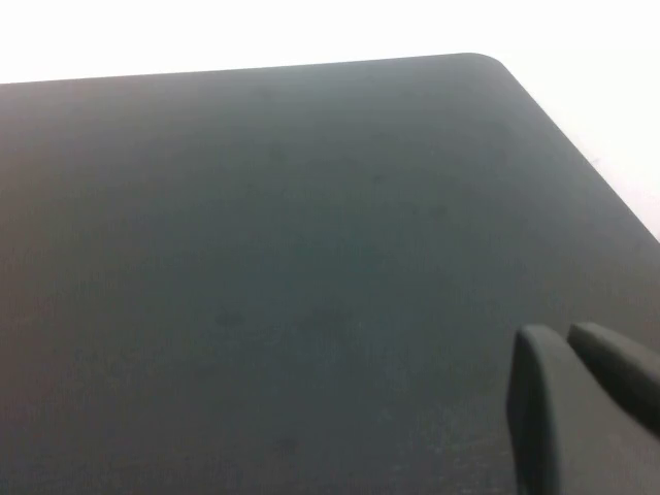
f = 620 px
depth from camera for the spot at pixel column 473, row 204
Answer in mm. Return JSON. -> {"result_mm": 460}
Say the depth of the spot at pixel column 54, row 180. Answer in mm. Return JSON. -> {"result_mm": 467}
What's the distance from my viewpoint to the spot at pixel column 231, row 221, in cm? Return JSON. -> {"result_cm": 43.9}
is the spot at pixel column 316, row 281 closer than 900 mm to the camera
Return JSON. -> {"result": true}
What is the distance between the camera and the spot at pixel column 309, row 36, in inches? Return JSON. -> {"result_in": 24.3}
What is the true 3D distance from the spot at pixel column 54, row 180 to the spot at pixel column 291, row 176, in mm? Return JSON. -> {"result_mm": 176}
